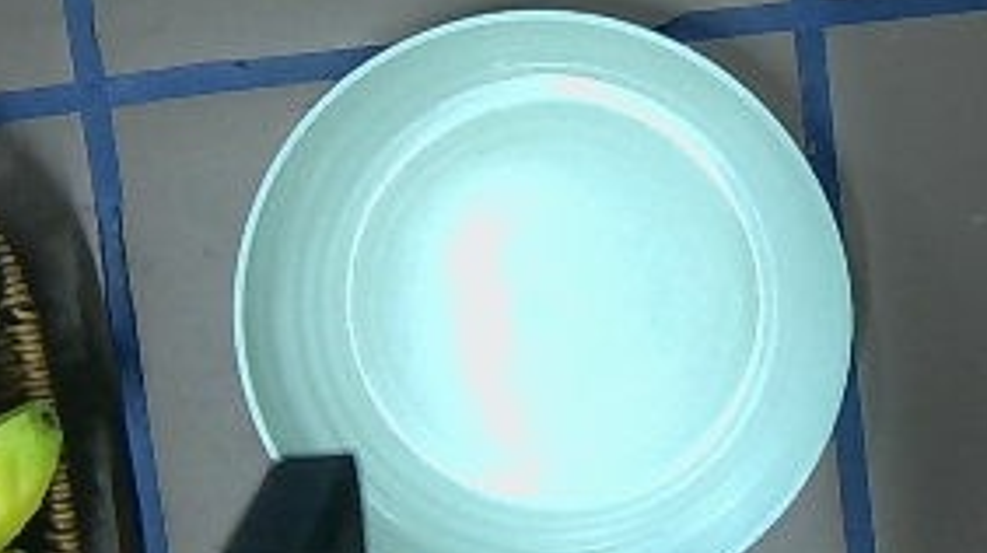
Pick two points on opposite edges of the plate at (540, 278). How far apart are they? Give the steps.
Physical size ≈ 19.6 cm
Opposite edges: (342, 80), (750, 541)
Size in the image = √((750 - 342)² + (541 - 80)²) = 616 px
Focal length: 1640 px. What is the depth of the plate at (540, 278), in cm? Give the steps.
Depth = focal length · physical size / size in the image = 1640 · 19.6 / 616 = 52.2 cm
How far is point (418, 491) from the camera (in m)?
0.535
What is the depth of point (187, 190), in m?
0.540
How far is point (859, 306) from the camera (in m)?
0.541
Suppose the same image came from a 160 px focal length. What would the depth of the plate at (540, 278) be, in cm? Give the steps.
Depth = focal length · physical size / size in the image = 160 · 19.6 / 616 = 5.1 cm
